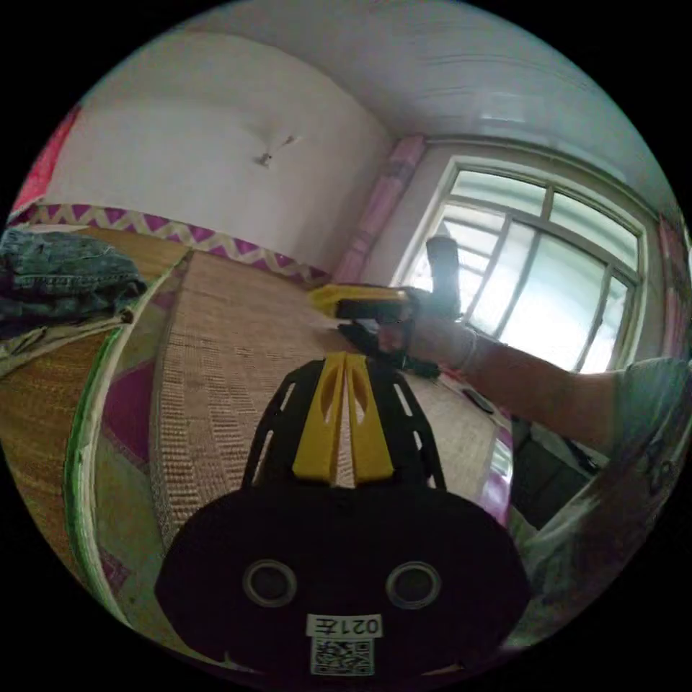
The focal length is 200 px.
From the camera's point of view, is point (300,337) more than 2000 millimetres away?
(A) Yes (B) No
B
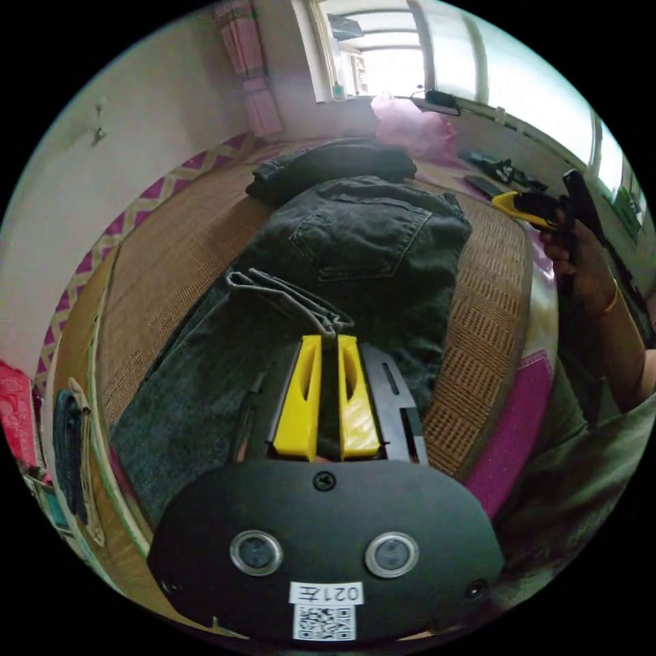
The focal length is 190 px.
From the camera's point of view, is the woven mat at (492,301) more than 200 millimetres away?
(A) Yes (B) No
A
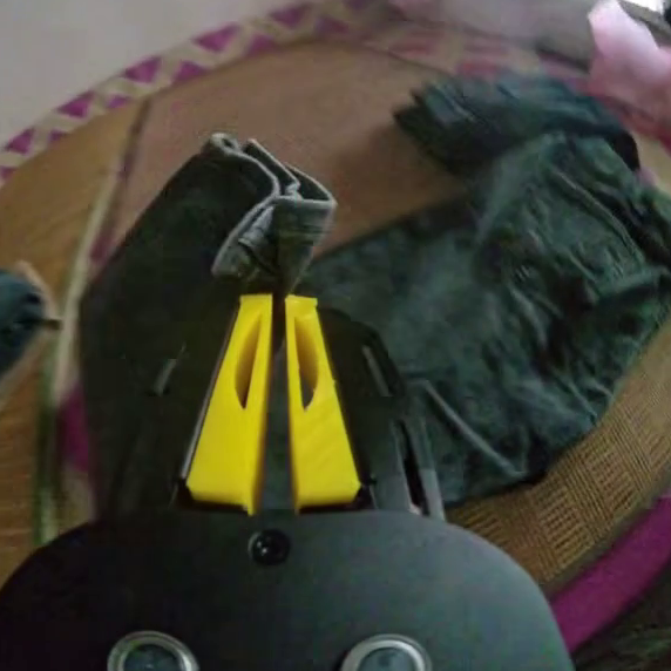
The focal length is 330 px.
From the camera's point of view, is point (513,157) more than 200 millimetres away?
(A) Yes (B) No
A
